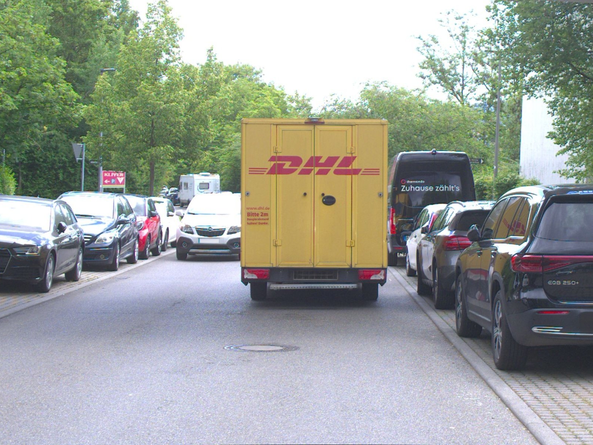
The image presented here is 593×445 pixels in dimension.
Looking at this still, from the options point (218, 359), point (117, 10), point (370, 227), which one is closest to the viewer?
point (218, 359)

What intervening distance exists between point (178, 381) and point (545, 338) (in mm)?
3071

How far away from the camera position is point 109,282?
23.4 meters

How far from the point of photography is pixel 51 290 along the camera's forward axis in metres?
20.2

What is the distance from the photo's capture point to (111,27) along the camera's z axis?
209 ft

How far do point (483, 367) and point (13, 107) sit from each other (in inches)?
1342

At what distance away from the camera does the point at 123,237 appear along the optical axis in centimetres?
2619

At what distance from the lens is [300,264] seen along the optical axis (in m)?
17.6

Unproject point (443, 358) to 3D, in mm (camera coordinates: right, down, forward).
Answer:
(1462, 1342, 12577)

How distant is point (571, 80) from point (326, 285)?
16774 mm

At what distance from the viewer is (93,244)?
23400mm

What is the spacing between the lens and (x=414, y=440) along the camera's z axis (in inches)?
324

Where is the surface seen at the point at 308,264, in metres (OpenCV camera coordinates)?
(0.17, 0.58, 17.61)

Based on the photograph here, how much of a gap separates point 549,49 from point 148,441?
21077mm

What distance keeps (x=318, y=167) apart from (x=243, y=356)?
17.9 feet

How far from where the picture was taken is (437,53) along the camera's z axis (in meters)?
79.3

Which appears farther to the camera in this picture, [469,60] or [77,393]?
[469,60]

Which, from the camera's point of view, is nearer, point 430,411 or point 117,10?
point 430,411

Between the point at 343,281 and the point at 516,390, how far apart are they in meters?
7.57

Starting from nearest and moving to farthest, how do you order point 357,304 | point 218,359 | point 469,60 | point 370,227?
point 218,359, point 370,227, point 357,304, point 469,60

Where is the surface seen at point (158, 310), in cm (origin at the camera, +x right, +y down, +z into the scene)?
(-194, 123, 1794)

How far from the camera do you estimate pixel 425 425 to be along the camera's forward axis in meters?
8.79
